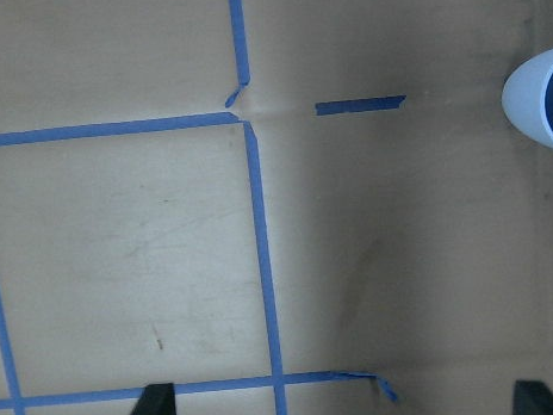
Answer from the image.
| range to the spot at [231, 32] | 443 millimetres. |
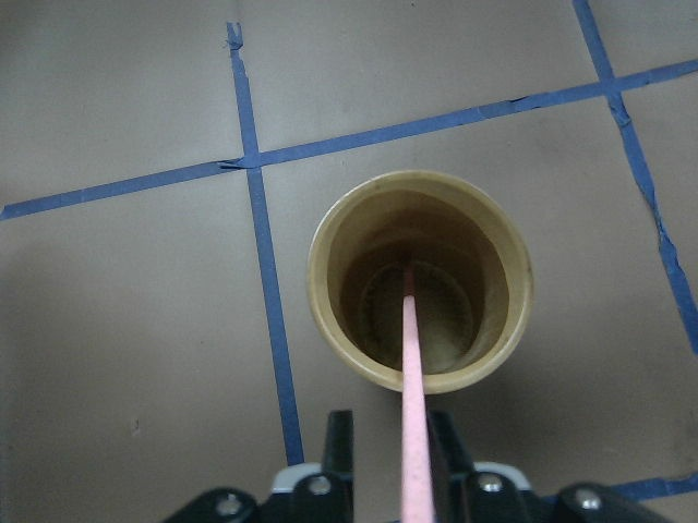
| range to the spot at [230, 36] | 368 millimetres. |
